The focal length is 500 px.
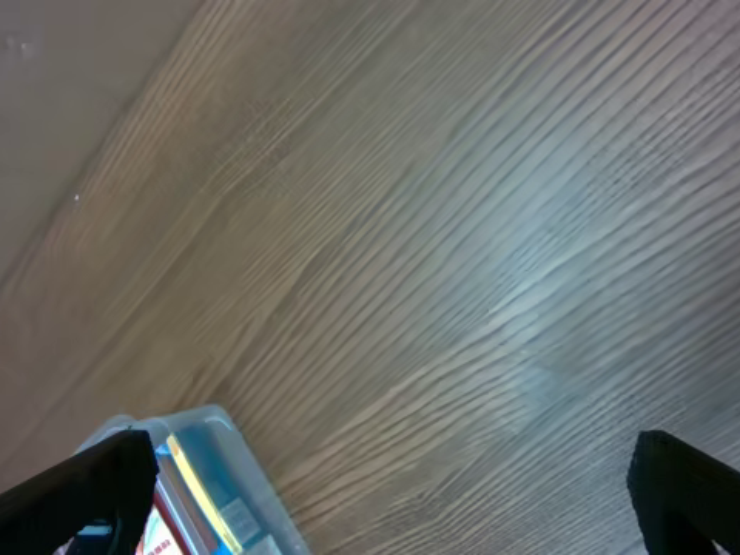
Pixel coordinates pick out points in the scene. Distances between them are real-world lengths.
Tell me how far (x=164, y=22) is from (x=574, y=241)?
0.399 metres

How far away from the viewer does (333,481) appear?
398 mm

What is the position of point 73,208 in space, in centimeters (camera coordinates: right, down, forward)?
(-31.2, -7.2, 53.3)

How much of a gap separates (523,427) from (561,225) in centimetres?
13.6

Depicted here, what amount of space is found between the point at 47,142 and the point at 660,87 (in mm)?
524

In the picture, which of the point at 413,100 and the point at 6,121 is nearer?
the point at 413,100

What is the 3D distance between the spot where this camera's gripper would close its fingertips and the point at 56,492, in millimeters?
53

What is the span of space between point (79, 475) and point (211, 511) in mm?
366

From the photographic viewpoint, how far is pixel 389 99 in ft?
1.214

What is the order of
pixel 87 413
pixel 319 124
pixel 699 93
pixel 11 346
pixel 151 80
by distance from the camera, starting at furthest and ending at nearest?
pixel 11 346, pixel 87 413, pixel 151 80, pixel 319 124, pixel 699 93

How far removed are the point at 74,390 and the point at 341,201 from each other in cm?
37.3

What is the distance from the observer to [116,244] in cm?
50.5

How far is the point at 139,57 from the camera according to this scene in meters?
0.465

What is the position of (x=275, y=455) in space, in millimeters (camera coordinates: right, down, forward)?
(-79, 149, 422)

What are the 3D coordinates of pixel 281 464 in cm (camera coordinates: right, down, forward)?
(-7.4, 15.6, 42.0)

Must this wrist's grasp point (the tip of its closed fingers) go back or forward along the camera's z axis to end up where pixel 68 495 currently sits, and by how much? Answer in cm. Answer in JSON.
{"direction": "back", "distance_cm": 2.1}

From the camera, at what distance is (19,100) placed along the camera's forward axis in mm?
442

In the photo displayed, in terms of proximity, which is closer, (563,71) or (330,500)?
(563,71)

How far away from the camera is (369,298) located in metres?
0.381

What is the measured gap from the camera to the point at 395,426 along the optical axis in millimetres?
373

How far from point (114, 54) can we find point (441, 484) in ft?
1.499

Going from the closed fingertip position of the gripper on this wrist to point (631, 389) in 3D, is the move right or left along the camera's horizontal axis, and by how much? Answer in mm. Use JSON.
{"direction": "right", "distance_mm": 158}

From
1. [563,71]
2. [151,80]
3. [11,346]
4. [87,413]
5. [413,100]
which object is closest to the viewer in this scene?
[563,71]

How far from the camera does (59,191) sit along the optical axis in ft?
1.752

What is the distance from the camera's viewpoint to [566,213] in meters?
0.317

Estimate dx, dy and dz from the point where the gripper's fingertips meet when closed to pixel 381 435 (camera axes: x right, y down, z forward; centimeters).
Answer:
(0.6, 8.5, 28.3)

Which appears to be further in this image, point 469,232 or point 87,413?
point 87,413
